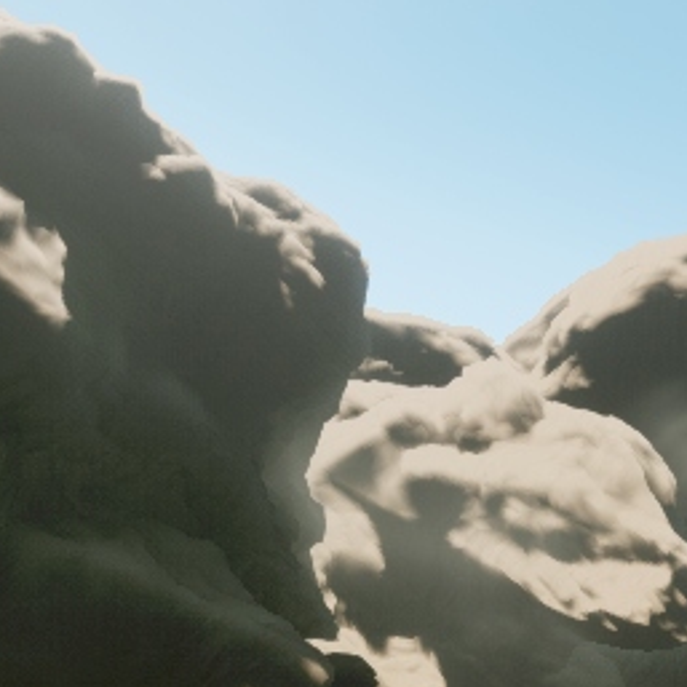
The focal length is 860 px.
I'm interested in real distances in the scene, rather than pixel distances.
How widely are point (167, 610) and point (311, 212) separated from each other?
106 ft

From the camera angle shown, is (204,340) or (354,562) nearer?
(204,340)

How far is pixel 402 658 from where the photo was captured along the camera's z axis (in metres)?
70.6

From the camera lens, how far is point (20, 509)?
41259mm

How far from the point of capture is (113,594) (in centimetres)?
3858

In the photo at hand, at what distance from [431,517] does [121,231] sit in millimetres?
41503

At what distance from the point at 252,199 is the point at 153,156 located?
8.09 m

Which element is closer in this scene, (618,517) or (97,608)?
(97,608)

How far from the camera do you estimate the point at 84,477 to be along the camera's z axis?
4349 centimetres

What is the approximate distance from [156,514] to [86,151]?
65.1 ft

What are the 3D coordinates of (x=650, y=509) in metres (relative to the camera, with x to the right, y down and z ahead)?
(25.55, 13.13, 71.42)

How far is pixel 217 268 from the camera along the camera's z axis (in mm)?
55321

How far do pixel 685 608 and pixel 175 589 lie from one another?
41.1 m

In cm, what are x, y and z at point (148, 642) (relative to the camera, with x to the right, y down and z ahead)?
(-704, 1096, 3848)

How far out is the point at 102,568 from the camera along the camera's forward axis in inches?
1528

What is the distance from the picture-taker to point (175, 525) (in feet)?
156

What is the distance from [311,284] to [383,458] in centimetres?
3144

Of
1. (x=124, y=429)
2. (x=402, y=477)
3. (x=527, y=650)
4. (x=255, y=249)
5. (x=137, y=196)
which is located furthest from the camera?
(x=402, y=477)

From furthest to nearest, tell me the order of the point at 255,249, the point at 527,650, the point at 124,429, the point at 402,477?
the point at 402,477
the point at 527,650
the point at 255,249
the point at 124,429

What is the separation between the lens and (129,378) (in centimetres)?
4627

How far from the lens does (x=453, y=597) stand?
252 ft

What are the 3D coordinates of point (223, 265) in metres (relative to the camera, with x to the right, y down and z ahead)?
(-7.09, -5.29, 55.42)

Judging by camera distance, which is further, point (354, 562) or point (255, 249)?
point (354, 562)
